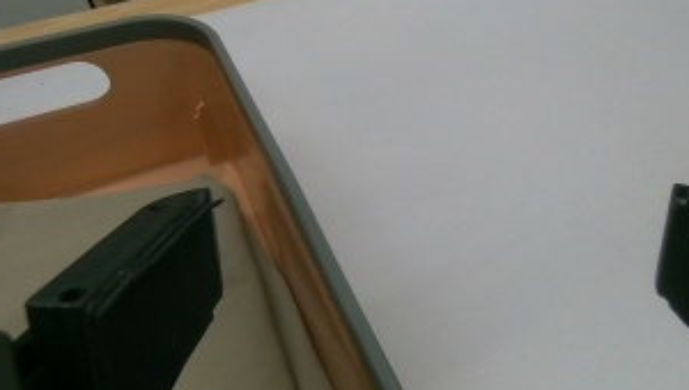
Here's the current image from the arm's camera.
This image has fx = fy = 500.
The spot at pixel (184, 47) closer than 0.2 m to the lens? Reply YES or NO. NO.
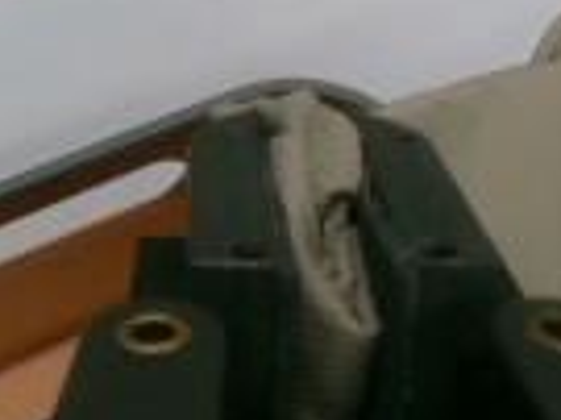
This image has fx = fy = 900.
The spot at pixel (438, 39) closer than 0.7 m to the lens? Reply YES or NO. YES.
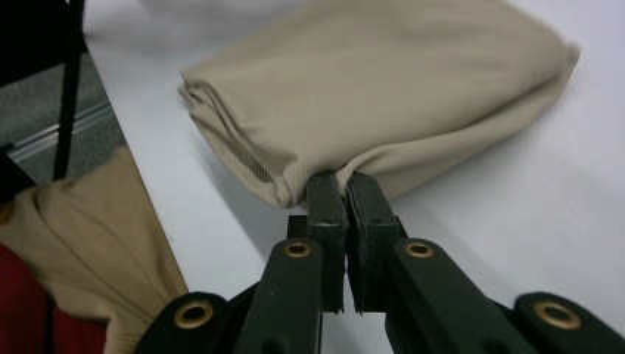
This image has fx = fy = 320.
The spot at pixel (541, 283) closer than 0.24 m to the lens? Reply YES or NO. YES.
